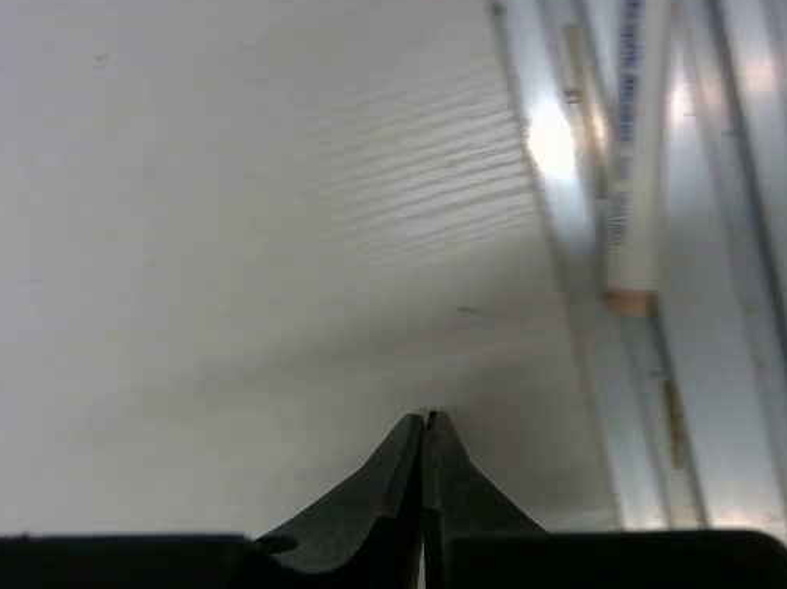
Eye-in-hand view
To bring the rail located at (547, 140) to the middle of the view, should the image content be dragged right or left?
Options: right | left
left
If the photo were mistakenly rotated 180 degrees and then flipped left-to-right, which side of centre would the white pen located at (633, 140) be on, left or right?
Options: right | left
right
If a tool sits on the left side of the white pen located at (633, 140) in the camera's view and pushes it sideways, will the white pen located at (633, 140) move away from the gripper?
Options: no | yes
yes
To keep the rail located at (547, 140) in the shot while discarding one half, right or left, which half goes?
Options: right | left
left
